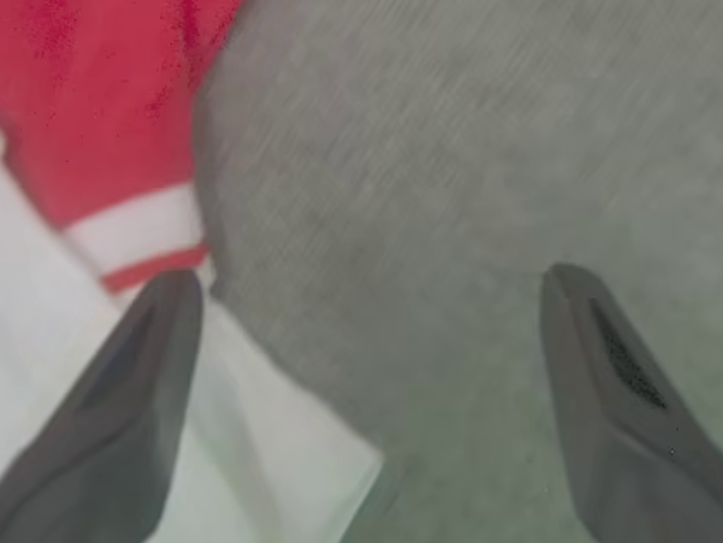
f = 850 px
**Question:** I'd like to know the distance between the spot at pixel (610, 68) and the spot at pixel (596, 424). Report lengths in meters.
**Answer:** 0.091

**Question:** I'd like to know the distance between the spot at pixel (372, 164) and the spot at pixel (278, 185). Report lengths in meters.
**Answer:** 0.018

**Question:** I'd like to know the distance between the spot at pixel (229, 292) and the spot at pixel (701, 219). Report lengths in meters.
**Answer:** 0.087

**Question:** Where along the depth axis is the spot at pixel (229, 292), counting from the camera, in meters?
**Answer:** 0.159

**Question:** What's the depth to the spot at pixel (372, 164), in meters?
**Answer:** 0.158

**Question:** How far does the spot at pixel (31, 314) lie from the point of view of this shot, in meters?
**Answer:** 0.135

